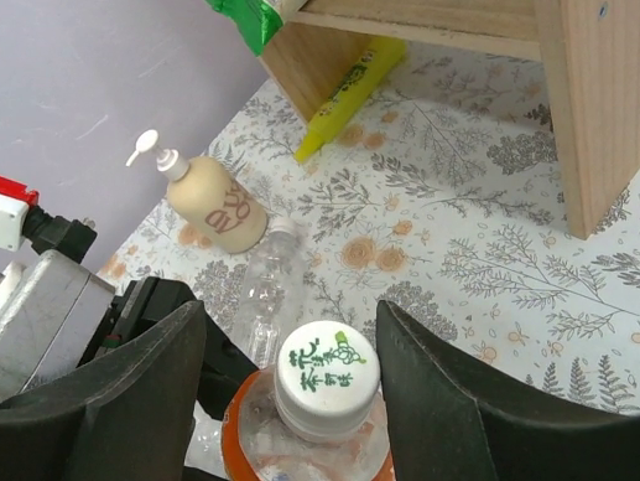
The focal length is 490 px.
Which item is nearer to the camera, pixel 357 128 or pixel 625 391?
pixel 625 391

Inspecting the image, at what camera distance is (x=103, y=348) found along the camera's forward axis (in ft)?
0.596

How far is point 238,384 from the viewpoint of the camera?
0.712 ft

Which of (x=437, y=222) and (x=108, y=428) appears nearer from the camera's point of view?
(x=108, y=428)

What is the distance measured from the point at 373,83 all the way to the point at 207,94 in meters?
0.293

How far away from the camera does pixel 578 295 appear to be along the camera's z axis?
1.359 feet

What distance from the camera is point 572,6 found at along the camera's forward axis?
26.5 cm

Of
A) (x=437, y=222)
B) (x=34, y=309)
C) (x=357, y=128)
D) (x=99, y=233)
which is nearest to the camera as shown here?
(x=34, y=309)

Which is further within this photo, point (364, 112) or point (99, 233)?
point (99, 233)

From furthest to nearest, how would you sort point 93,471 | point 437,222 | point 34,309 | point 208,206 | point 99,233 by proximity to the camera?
point 99,233
point 208,206
point 437,222
point 34,309
point 93,471

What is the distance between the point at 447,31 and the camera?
33.0 cm

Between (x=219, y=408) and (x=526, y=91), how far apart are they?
48.4cm

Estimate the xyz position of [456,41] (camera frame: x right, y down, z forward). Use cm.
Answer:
(9.1, -13.3, 33.2)

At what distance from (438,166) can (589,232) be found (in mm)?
175

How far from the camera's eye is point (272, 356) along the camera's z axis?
52.2cm

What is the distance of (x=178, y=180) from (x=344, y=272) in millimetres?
212

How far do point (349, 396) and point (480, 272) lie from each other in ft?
1.201

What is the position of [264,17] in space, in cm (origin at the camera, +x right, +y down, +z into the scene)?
(-4.7, -18.7, 40.9)

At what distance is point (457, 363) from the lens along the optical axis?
3.73 inches

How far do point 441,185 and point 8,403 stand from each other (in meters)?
0.504

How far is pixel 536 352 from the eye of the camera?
40.6cm

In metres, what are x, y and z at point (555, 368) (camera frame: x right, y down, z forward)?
(0.187, 0.102, 0.394)

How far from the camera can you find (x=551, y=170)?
0.485 meters
